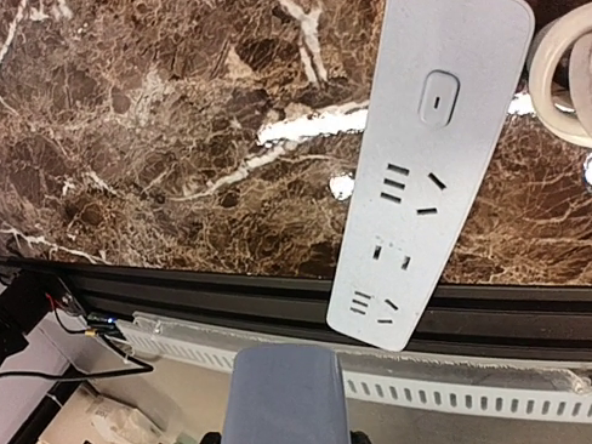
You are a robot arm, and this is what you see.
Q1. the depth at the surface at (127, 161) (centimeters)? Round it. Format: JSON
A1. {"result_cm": 25}

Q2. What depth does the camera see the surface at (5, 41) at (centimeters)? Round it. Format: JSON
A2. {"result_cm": 22}

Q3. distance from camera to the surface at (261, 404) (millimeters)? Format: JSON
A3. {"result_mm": 79}

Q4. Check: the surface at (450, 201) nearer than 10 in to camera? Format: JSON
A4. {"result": true}

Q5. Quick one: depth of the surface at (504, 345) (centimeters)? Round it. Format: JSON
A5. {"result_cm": 21}

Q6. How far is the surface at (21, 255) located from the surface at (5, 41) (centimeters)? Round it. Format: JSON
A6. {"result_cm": 32}

